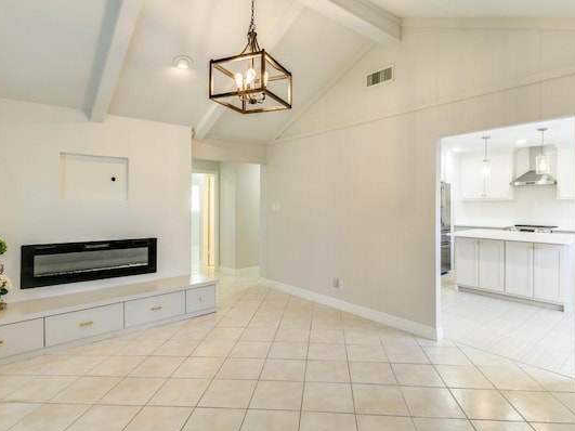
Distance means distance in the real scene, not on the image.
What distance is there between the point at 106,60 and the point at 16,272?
2390mm

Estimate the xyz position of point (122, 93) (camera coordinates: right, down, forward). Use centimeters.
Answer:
(-189, -141, 379)

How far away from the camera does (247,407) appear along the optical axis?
237 cm

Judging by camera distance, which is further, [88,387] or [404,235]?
[404,235]

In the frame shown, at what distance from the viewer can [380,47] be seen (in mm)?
3883

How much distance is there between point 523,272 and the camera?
4.55m

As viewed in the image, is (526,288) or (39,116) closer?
(39,116)

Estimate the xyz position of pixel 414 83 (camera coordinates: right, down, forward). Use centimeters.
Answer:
(143, -148, 355)

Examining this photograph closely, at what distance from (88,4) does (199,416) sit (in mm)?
3337

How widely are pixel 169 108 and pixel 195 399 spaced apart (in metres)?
3.36

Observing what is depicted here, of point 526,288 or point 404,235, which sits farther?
point 526,288

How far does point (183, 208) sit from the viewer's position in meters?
4.69

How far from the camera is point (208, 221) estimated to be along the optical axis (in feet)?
24.2

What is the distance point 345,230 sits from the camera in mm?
4420

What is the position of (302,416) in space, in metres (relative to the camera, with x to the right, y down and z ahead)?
(0.11, 1.38, 2.26)

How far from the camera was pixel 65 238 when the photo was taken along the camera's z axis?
12.5ft

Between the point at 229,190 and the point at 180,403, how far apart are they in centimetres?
479

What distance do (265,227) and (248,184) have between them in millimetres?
1404

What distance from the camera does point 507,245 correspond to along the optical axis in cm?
471

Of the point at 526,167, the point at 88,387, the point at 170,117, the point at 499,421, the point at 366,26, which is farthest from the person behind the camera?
the point at 526,167

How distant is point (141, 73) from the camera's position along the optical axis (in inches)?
141

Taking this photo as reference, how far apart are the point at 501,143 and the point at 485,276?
2853 millimetres

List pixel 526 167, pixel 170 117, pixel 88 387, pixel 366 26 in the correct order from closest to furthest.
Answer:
1. pixel 88 387
2. pixel 366 26
3. pixel 170 117
4. pixel 526 167
